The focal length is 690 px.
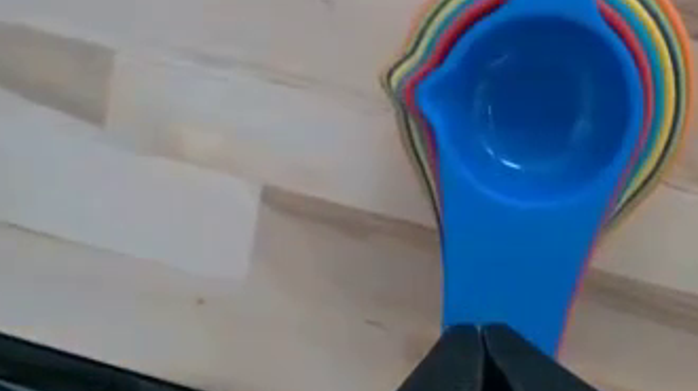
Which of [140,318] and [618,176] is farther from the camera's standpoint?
[140,318]

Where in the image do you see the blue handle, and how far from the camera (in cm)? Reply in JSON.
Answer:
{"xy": [502, 286], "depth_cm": 19.0}

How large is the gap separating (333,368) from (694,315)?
0.144 m

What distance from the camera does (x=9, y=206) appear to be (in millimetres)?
308

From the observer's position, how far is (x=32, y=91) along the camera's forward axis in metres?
0.297

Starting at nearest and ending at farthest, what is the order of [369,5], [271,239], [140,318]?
[369,5] → [271,239] → [140,318]

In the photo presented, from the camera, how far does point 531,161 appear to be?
0.188 meters

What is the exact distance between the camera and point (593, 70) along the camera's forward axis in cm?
17.9

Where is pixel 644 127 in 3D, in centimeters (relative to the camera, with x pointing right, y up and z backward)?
(7.8, 1.8, -17.6)

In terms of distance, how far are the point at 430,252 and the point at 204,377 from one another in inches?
4.49

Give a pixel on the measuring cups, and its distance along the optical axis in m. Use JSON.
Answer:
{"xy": [544, 85], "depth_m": 0.185}

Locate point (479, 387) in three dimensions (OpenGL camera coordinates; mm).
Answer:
(16, -23, -79)

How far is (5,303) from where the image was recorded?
1.039 feet

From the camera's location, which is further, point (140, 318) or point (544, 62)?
point (140, 318)

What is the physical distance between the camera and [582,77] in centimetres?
18.1

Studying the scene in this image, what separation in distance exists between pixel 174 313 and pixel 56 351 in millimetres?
62

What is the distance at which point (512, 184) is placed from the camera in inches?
7.33

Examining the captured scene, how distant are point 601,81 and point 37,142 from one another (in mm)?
231

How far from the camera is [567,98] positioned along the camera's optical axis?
0.605ft
